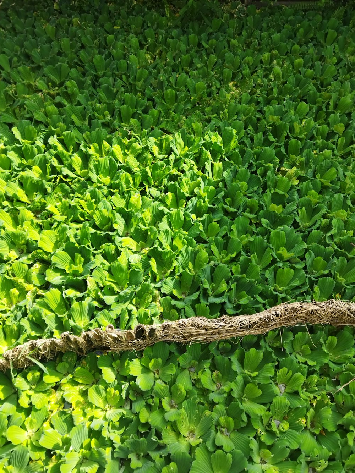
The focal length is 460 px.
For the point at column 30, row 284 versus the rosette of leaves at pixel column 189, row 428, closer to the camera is the rosette of leaves at pixel column 189, row 428.
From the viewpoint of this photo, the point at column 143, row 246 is 4.9 ft away.
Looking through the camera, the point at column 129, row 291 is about 4.4 ft away.
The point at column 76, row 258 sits 4.6 ft from the camera.
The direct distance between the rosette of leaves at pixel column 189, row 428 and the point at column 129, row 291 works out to 1.3 ft.
